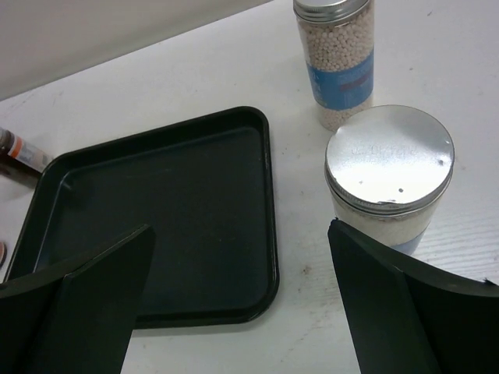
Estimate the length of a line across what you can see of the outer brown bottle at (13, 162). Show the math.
Physical span ≈ 5.4 cm
Opposite edges: (6, 175), (26, 142)
Apparent span = √((26 − 6)² + (175 − 142)²) = 39 px
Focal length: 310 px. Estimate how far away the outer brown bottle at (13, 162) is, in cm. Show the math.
Depth = focal length × physical span ÷ apparent span = 310 × 5.4 ÷ 39 = 42.9 cm
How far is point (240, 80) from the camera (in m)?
0.422
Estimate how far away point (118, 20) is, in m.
0.530
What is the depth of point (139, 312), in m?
0.315
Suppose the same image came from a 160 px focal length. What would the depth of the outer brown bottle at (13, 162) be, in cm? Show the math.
Depth = focal length × physical span ÷ apparent span = 160 × 5.4 ÷ 39 = 22.2 cm
